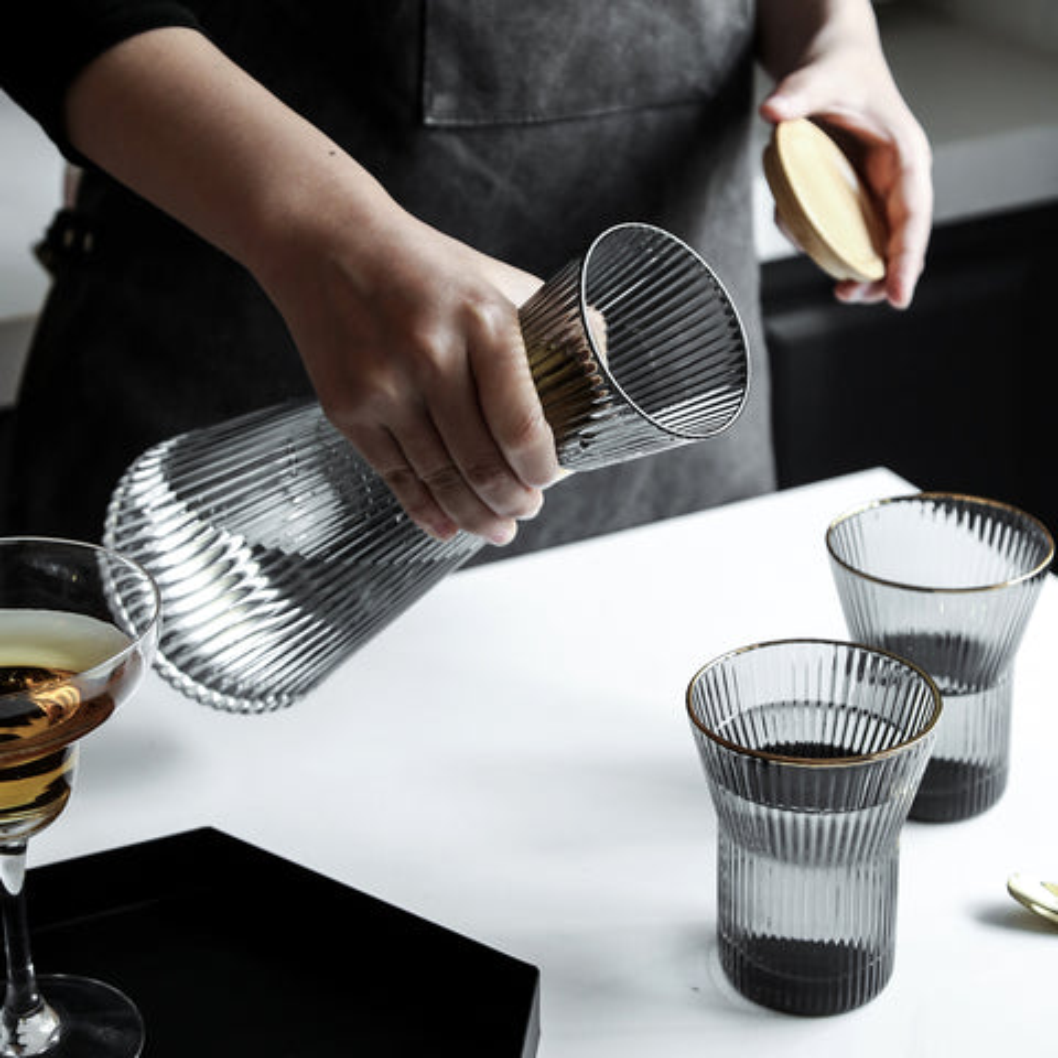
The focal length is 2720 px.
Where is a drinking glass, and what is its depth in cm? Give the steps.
Position in the image: (812, 812)
Edges: (803, 1010), (816, 640)
Span in pixels = sqrt((816 - 803)^2 + (1010 - 640)^2) = 370 px
Real span ≈ 12.2 cm
Distance = focal length * real span / span in pixels = 2720 * 12.2 / 370 = 89.7 cm
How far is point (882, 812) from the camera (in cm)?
87.6
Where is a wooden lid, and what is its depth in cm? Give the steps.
Position in the image: (825, 201)
Edges: (779, 124), (869, 281)
Span in pixels = sqrt((869 - 779)^2 + (281 - 124)^2) = 181 px
Real span ≈ 7.8 cm
Distance = focal length * real span / span in pixels = 2720 * 7.8 / 181 = 117.2 cm
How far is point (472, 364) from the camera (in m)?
0.933
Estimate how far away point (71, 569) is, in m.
0.913
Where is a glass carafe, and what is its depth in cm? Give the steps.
Position in the image: (340, 530)
Edges: (159, 644), (728, 300)
Span in pixels = sqrt((728 - 159)^2 + (644 - 300)^2) = 665 px
Real span ≈ 24.7 cm
Distance = focal length * real span / span in pixels = 2720 * 24.7 / 665 = 101.0 cm
